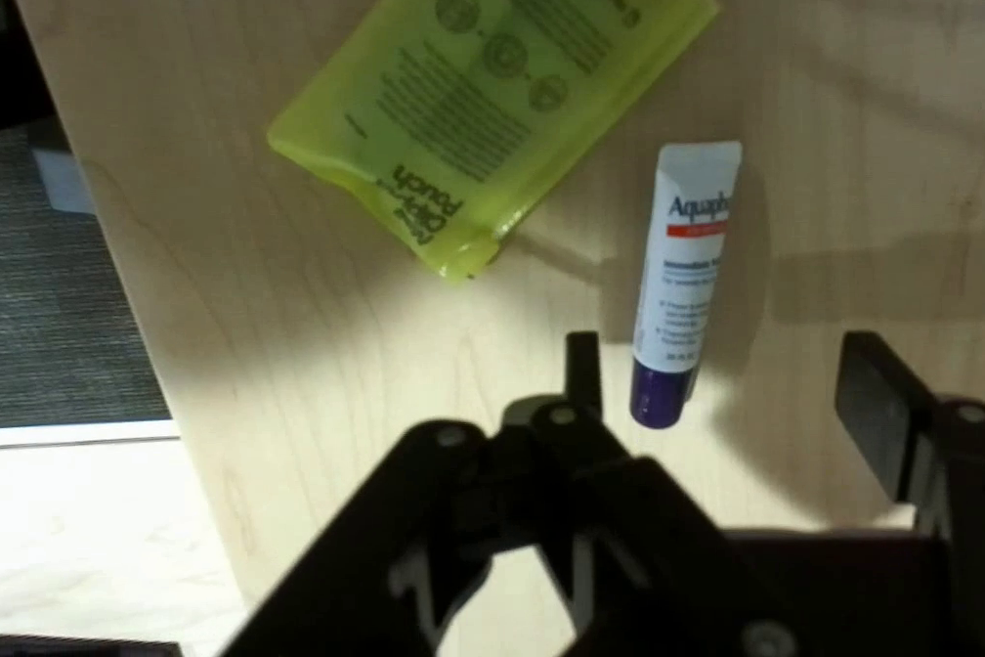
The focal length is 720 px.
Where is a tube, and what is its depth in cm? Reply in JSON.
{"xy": [697, 166], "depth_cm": 17.9}
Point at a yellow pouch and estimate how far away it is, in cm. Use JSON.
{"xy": [510, 44], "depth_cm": 16.0}
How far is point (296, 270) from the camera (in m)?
0.201
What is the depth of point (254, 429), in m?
0.222
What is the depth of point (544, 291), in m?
0.208
